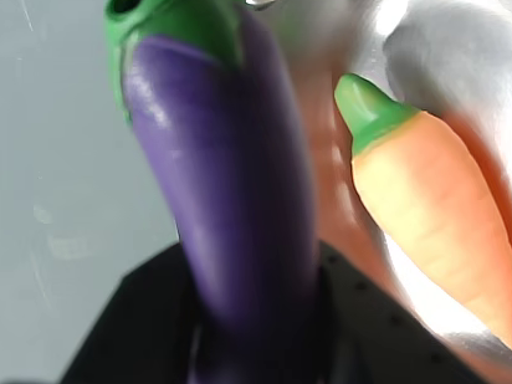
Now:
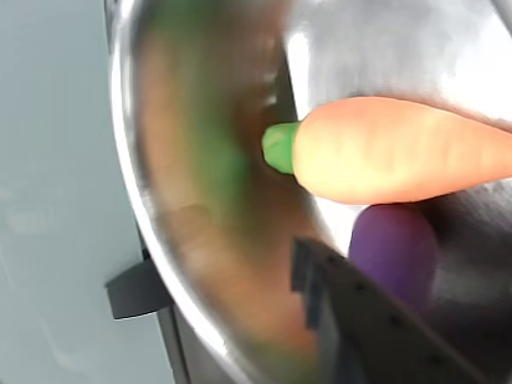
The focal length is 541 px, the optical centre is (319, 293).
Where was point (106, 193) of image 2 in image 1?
[150, 218]
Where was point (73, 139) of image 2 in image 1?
[116, 162]
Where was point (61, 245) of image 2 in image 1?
[103, 271]
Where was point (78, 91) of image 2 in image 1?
[121, 112]
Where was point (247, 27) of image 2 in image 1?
[311, 59]
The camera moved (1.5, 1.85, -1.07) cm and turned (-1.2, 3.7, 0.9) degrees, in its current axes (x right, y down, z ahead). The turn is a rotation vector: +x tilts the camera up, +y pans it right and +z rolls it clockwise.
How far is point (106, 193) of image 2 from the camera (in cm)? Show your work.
In image 1: (150, 218)
Lens distortion: too large to triangulate
Depth ≈ 46.4 cm
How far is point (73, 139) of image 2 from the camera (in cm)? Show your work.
In image 1: (116, 162)
Lens distortion: too large to triangulate
Depth ≈ 42.6 cm
